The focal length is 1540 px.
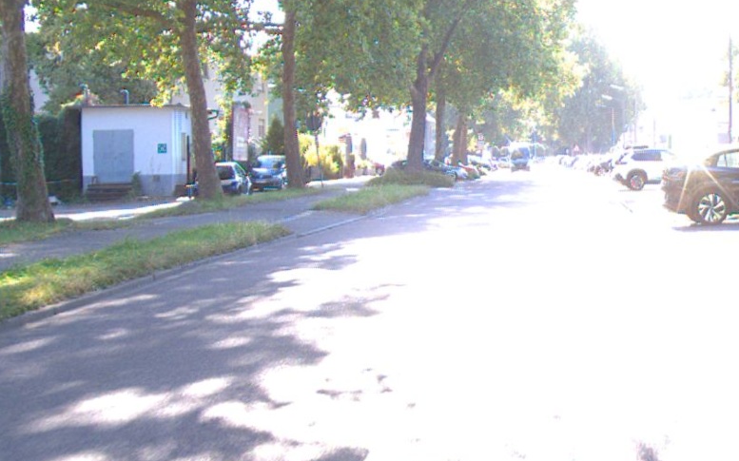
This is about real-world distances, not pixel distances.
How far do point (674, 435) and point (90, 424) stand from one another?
10.8ft

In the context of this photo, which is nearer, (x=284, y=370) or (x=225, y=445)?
(x=225, y=445)

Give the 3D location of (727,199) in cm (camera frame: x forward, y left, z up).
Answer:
(3190, -754, 61)

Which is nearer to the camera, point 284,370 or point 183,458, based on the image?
point 183,458

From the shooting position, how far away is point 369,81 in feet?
211

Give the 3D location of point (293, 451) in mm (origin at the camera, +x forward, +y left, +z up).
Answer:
(7771, 366, -1033)

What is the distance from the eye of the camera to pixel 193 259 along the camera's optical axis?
23.1 metres

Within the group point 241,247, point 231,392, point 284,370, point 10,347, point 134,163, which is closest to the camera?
point 231,392

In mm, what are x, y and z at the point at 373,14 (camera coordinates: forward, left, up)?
(55202, -124, 7360)

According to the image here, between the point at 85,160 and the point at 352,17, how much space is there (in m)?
19.9

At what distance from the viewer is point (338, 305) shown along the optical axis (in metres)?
15.3

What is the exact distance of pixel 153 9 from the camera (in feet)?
148

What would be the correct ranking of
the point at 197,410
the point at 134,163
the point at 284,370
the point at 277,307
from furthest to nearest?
the point at 134,163
the point at 277,307
the point at 284,370
the point at 197,410

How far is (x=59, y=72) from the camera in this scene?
81129 millimetres

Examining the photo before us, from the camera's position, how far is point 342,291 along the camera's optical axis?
1702 centimetres

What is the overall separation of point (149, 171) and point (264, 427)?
61.8 meters

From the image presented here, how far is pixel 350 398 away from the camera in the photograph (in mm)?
9352

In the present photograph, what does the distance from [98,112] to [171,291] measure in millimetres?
52545

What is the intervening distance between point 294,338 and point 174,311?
10.9 feet

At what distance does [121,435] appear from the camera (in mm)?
8582

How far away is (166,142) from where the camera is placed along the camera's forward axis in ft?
228

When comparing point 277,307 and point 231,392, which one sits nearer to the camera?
point 231,392

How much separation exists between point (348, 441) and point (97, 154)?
63.1 m
